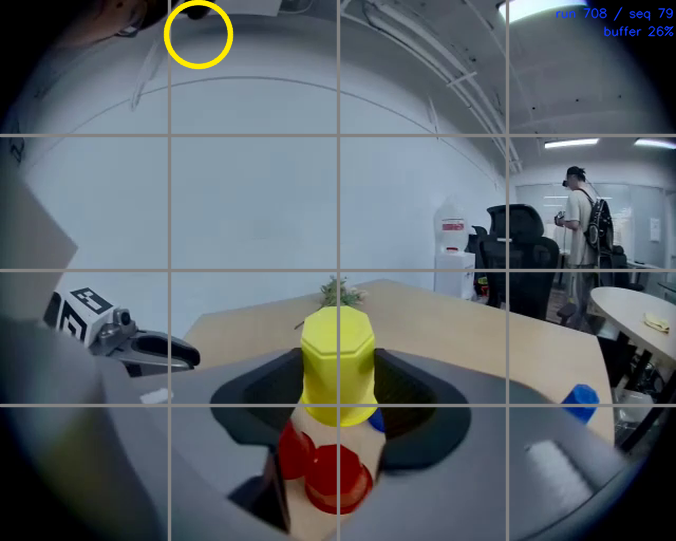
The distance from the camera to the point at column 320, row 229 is 0.88 metres.
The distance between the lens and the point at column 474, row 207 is 1.74 metres.
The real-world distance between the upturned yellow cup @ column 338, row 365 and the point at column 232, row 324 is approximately 0.56 metres.
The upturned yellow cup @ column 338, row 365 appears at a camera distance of 0.09 metres.
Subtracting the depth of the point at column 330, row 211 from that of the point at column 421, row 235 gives 0.37 metres.
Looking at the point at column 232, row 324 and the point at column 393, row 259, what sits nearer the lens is the point at column 232, row 324.
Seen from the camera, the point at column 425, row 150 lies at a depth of 1.20 metres.
